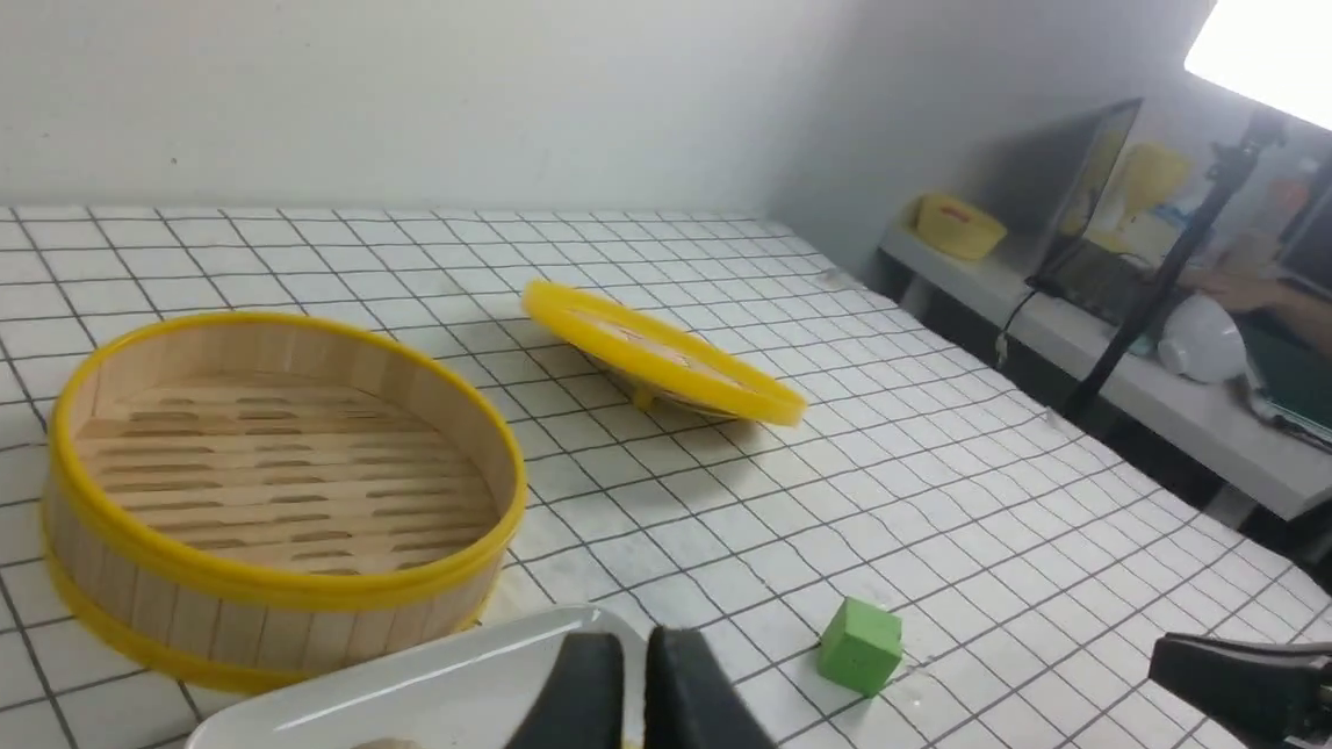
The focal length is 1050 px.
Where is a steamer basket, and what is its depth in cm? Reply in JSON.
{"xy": [287, 491], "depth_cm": 50.3}
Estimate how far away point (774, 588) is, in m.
0.643
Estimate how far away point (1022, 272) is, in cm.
137.6
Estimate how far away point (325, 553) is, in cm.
47.7
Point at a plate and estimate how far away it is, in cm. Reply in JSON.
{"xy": [441, 695], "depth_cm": 47.0}
